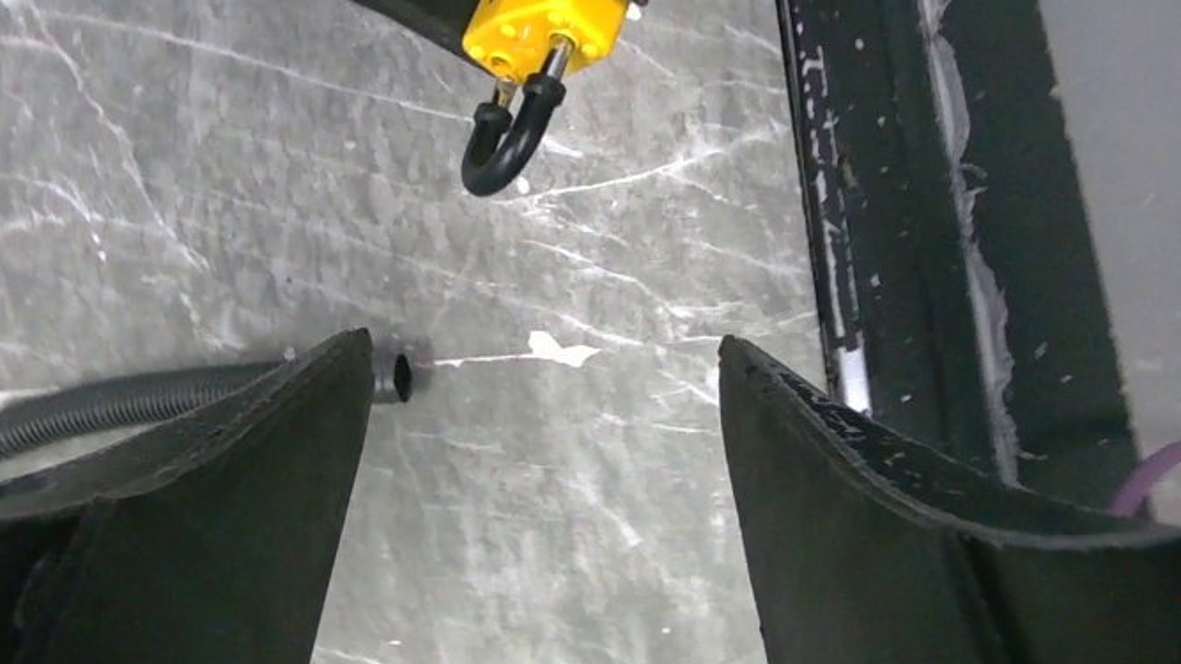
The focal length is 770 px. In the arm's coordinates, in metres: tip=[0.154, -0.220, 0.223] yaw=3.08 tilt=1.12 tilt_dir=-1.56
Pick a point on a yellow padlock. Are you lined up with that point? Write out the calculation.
Yellow padlock: pixel (548, 2)
Going straight down, the gripper lands at: (623, 400)
Error right in the picture ≈ -0.004 m
Error up in the picture ≈ 0.085 m
Picture right, in the arm's axes = (cos(yaw), sin(yaw)) = (cos(3.08), sin(3.08)) = (-0.998, 0.062)
Picture up, in the arm's axes = (-sin(yaw), cos(yaw)) = (-0.062, -0.998)
Move = error right × picture right + error up × picture up = -0.004 × (-0.998, 0.062) + 0.085 × (-0.062, -0.998) = (-0.001, -0.085) m
Target = tip + move = (0.154, -0.220) + (-0.001, -0.085) = (0.153, -0.305) m
Distance to move = √((-0.001)² + (-0.085)²) = 0.085 m
Lined up (within 0.02 m)? 0.085 ≥ 0.02, so no
